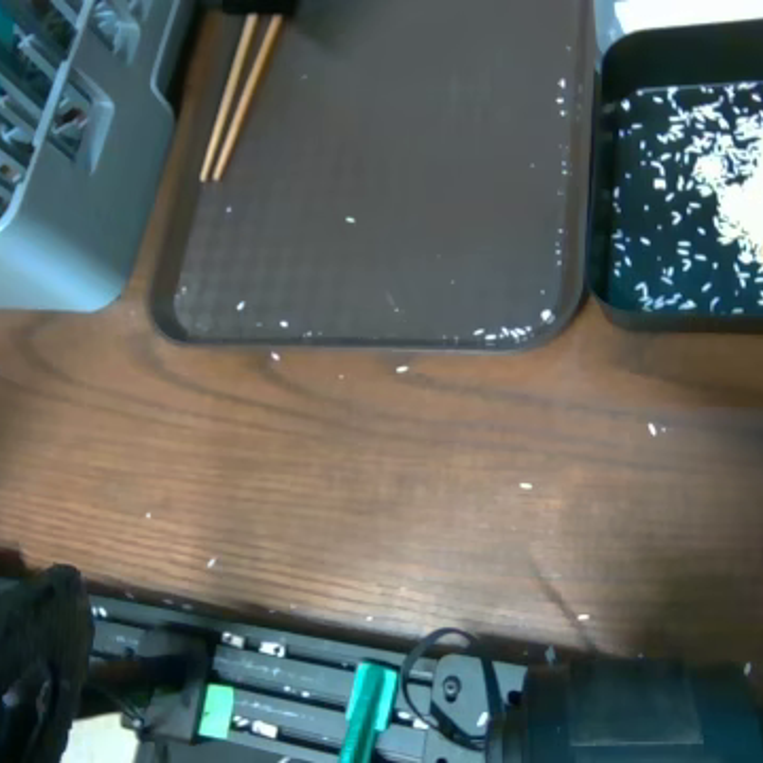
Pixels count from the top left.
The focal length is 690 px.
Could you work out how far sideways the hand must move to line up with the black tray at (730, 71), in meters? right by 0.185 m
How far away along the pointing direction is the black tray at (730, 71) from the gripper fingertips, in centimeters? 38.4 cm
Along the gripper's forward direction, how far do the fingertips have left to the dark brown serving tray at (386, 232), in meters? 0.382 m
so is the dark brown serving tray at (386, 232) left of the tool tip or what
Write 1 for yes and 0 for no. 1
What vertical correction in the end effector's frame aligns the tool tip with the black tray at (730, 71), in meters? up by 0.069 m
